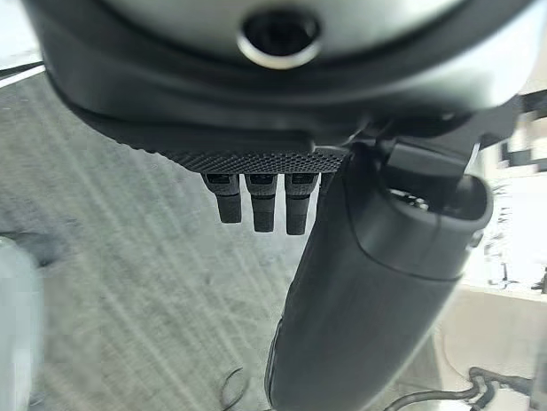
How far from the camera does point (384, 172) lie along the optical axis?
5.7 cm

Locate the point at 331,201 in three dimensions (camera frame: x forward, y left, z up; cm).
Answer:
(6.6, -1.4, 0.1)

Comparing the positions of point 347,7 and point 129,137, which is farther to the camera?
point 129,137

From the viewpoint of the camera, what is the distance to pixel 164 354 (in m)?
0.625

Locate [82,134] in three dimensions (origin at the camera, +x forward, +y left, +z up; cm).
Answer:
(55.3, 37.7, 14.0)

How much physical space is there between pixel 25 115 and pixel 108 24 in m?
0.643

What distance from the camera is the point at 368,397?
78 mm

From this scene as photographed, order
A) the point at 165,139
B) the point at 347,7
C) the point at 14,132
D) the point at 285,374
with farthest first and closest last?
the point at 14,132, the point at 285,374, the point at 165,139, the point at 347,7

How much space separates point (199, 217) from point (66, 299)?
30.6cm

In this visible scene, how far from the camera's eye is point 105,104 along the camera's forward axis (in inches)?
2.19

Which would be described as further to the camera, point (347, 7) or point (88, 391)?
point (88, 391)

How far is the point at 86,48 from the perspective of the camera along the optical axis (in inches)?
1.84

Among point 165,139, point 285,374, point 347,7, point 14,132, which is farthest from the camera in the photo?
point 14,132

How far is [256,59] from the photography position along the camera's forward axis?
47mm

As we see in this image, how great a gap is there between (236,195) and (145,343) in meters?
0.604

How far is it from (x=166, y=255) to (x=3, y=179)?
12.39 inches

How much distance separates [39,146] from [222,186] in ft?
1.846

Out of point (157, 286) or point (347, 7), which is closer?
point (347, 7)

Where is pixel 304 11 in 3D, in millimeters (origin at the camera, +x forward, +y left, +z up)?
(43, -5, 30)

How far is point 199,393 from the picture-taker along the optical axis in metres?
0.674

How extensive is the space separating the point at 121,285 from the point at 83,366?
6.42 inches

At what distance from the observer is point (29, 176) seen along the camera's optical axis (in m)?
0.508

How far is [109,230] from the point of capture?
22.48 inches
